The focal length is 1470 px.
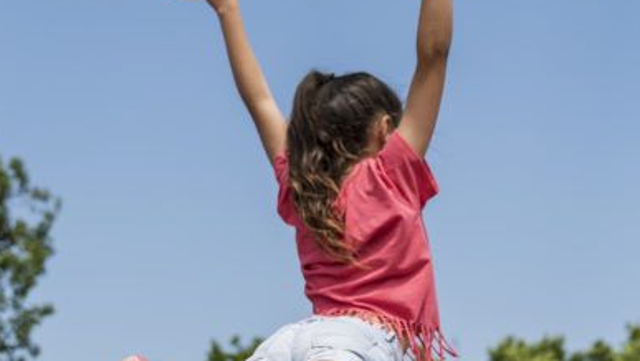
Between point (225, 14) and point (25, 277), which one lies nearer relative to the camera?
point (225, 14)

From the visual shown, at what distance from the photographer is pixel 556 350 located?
19.2 metres

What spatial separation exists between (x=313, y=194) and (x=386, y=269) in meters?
0.24

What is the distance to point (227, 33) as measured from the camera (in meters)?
3.89

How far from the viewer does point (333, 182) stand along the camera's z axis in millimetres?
3352

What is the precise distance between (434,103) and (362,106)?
0.55 feet

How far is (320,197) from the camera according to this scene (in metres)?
3.33

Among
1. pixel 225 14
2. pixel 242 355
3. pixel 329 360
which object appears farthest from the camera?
pixel 242 355

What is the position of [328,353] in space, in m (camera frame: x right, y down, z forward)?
(0.02, 0.36, 3.08)

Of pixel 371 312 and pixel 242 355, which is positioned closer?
pixel 371 312

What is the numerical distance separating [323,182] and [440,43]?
413 millimetres

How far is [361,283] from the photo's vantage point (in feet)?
10.8

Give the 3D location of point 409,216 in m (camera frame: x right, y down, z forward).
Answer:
(0.20, 0.08, 3.34)

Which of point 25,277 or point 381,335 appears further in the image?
point 25,277

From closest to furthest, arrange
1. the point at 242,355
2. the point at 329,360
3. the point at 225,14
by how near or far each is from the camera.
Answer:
the point at 329,360, the point at 225,14, the point at 242,355

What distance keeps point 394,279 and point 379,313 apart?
11 centimetres

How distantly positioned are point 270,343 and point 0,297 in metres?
12.4

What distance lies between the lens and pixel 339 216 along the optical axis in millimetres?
3298

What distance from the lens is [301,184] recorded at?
3373 mm

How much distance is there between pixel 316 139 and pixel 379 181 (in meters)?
0.18

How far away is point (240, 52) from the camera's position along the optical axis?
3.86 metres

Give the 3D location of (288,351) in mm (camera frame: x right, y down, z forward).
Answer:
(-67, 366, 3165)

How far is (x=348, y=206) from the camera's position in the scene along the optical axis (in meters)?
3.32
